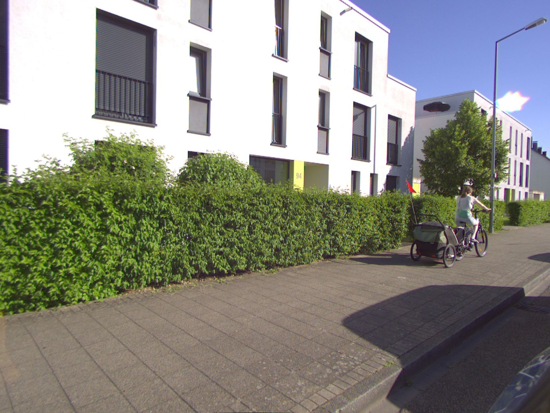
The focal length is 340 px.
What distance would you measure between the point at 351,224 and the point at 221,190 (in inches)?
148

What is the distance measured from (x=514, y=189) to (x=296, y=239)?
36.3 metres

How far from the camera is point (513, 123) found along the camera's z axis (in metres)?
32.3

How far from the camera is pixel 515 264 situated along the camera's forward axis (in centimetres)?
801

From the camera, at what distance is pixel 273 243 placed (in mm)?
6445

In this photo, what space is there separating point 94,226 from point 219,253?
7.75ft

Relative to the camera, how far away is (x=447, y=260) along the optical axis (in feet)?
24.5

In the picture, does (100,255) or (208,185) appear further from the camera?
(208,185)

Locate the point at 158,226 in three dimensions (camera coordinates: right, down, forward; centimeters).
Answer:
(-168, 28, 485)

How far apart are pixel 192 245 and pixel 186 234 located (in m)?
0.21

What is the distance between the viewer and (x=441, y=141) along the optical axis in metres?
18.1

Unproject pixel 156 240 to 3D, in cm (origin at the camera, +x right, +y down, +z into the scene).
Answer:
(-169, 47, 478)

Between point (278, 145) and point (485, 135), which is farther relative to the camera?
point (485, 135)

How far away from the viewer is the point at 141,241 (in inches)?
184

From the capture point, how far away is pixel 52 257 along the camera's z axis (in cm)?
388

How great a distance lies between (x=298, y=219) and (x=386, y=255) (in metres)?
2.76

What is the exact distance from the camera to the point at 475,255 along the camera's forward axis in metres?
9.00

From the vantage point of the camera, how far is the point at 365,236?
8760mm

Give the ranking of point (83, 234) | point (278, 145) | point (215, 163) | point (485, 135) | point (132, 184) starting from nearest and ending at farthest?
point (83, 234) → point (132, 184) → point (215, 163) → point (278, 145) → point (485, 135)

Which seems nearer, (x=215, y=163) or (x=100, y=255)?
(x=100, y=255)

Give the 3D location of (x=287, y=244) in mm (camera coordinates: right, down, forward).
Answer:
(235, 701, 6657)

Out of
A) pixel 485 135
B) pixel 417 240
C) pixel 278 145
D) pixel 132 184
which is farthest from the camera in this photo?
pixel 485 135

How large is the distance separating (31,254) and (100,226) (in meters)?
0.79
